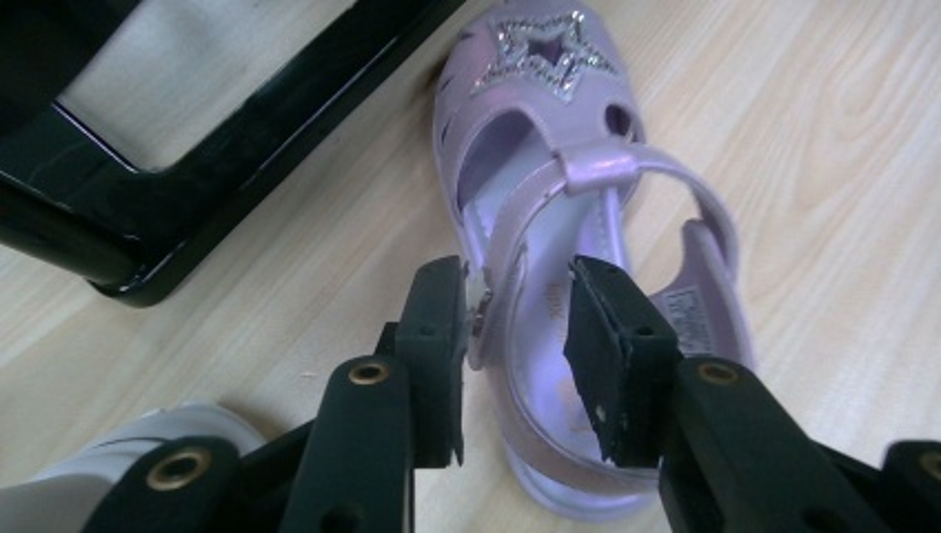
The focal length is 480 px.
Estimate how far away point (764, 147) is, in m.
0.191
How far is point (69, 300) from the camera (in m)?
0.172
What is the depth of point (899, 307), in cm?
16.9
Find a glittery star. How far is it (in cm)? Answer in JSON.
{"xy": [547, 52], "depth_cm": 14.5}
